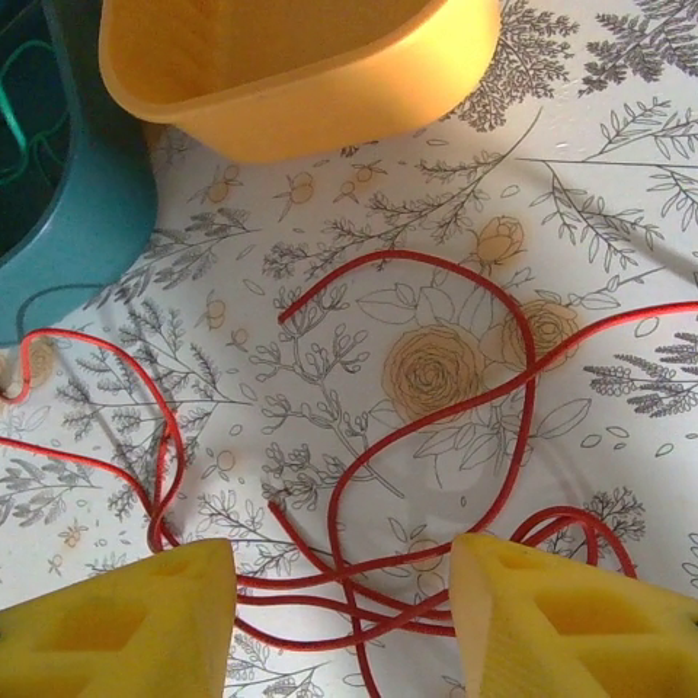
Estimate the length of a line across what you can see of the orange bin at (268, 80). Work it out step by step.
Real span ≈ 14.6 cm
Edges: (105, 81), (476, 81)
Apparent span = 476 - 105 = 371 px
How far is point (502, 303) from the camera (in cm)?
20.9
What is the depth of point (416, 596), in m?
0.202
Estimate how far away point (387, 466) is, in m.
0.215
